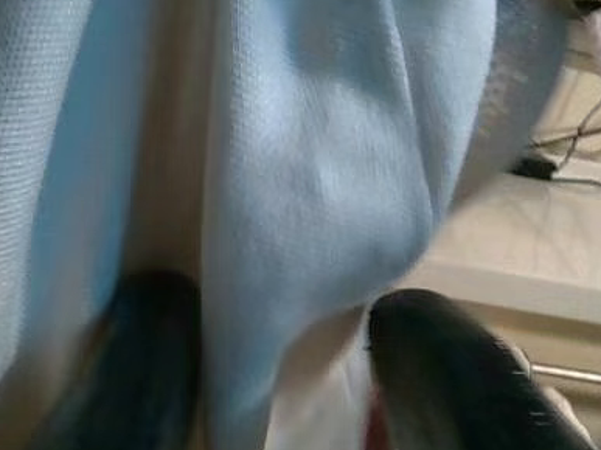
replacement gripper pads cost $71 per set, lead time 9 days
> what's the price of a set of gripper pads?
$71 per set
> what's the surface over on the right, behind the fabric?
It's a pale, cream-coloured surface with a dark cable on it.
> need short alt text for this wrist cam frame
Light blue fabric hanging close to a gripper
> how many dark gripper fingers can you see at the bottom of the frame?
There are two dark gripper fingers.
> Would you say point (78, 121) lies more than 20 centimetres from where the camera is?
no
